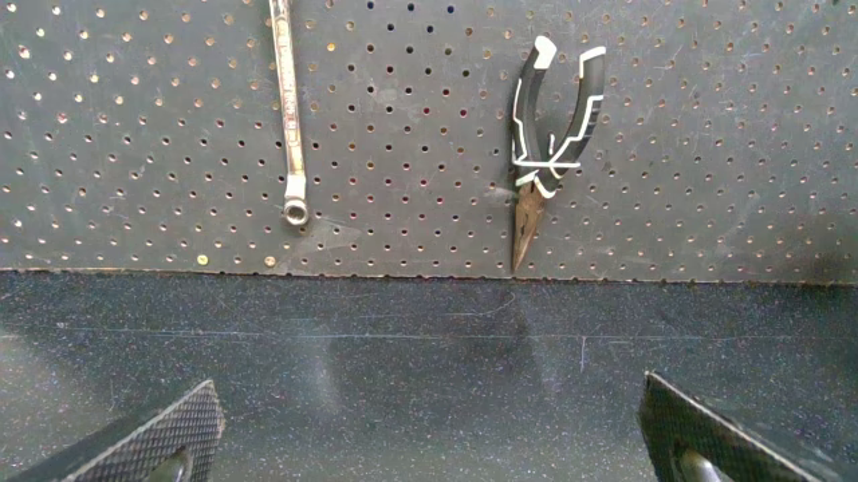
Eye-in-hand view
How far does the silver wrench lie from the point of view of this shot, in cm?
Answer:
Approx. 32.4 centimeters.
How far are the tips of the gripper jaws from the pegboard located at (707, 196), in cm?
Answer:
Approx. 33.8 centimeters.
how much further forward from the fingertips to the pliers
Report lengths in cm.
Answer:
Approx. 21.4 centimeters.
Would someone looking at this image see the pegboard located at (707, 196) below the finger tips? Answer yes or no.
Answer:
No.
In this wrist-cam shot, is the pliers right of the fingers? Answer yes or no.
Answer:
Yes.
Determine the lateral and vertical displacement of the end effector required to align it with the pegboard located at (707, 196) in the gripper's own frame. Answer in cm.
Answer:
20.8 centimeters right; 4.5 centimeters down.
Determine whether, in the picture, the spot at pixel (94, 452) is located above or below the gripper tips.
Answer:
Below.
